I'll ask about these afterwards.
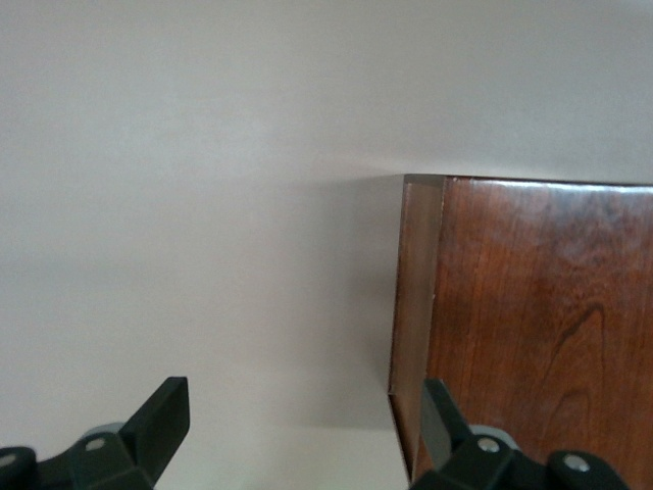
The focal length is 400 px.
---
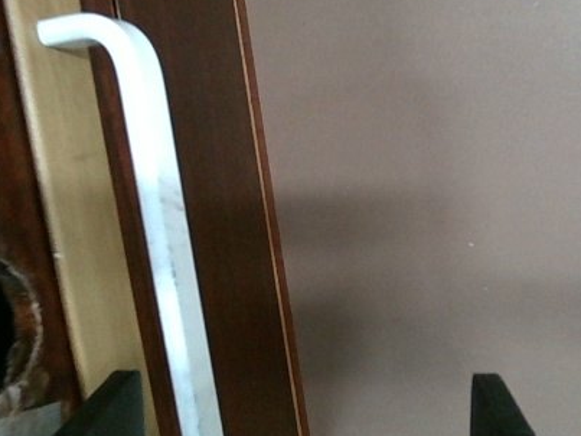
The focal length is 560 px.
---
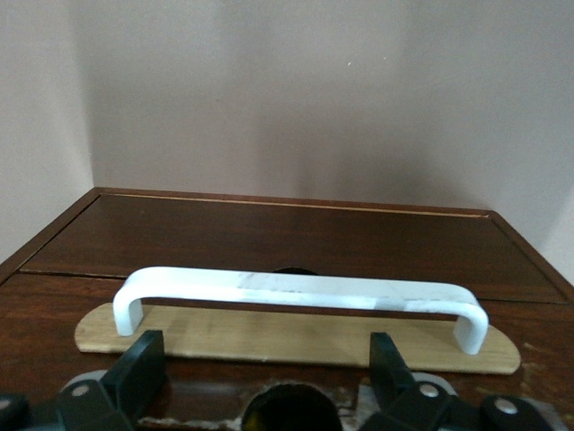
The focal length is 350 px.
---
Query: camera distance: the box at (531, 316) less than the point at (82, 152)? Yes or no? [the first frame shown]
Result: Yes
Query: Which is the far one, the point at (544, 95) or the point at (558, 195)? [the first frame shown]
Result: The point at (544, 95)
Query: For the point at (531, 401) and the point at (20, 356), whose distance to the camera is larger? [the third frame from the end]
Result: The point at (20, 356)
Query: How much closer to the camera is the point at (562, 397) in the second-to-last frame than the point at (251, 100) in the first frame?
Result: 25.9 cm
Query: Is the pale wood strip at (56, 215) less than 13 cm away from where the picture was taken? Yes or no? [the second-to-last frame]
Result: No
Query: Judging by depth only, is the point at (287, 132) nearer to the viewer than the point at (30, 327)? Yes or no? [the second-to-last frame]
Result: No
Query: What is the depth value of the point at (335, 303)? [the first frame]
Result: 59.7 cm
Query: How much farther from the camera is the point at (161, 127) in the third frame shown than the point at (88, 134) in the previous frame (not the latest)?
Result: 8.2 cm
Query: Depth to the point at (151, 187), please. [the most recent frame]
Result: 29.4 cm
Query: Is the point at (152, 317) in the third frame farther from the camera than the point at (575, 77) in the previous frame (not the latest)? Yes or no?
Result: No
